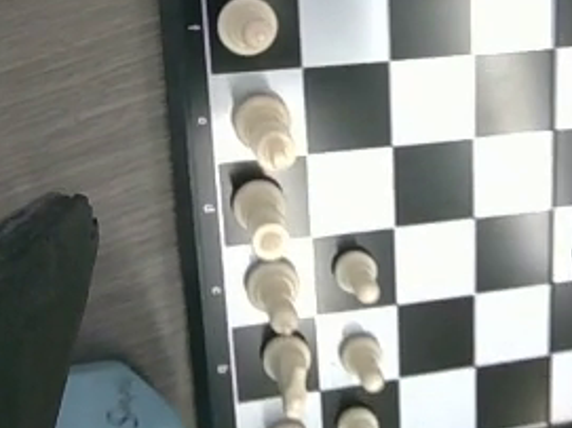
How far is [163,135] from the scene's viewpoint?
1.000ft

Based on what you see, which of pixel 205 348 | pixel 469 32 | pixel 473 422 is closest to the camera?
pixel 469 32

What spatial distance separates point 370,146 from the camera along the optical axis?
30.0 centimetres

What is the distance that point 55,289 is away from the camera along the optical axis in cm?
13.4

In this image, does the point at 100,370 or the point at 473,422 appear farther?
the point at 473,422

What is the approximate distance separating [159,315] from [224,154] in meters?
0.07

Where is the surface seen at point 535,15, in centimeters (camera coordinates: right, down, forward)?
(9.1, -7.2, 29.2)

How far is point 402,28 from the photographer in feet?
0.94

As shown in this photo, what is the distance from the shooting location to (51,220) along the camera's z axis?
0.431 feet

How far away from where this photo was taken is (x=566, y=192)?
1.040ft

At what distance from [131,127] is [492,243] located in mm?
143

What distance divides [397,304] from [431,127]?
2.76 inches

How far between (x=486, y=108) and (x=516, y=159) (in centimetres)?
2.4

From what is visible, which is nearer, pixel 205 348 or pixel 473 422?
pixel 205 348

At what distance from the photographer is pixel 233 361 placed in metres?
0.32

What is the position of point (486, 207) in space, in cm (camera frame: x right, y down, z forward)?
(7.7, -0.3, 31.4)

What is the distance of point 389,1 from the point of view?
0.28m

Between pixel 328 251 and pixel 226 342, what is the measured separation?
50mm

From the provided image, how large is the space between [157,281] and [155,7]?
103 millimetres

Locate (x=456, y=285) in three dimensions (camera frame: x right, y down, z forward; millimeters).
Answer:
(67, 27, 323)

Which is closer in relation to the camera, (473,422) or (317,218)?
(317,218)

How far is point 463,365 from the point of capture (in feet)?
1.10

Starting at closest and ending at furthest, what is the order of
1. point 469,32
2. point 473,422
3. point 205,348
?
1. point 469,32
2. point 205,348
3. point 473,422
